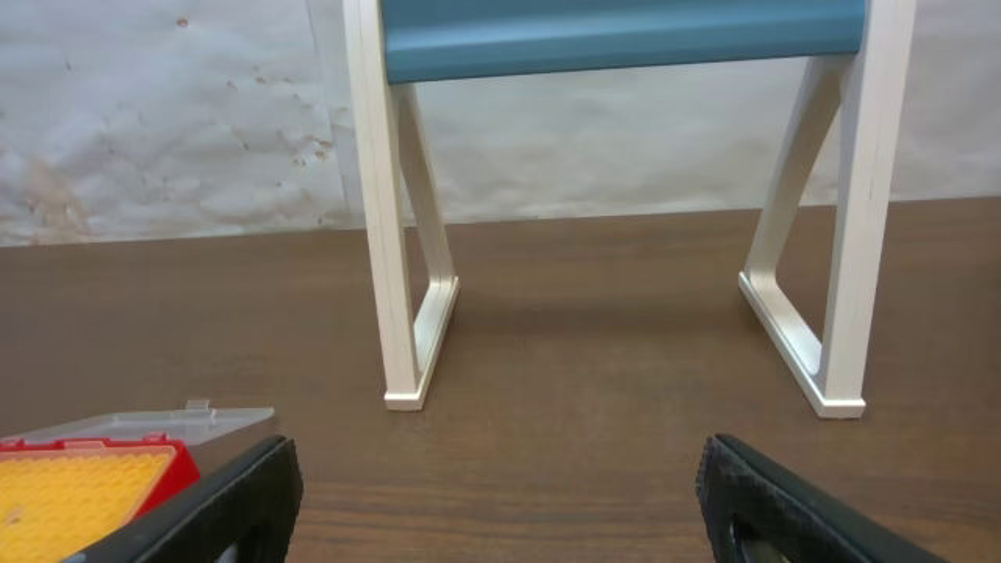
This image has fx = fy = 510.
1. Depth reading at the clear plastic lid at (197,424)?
35.4cm from the camera.
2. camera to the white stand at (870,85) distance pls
Around 26.5cm.
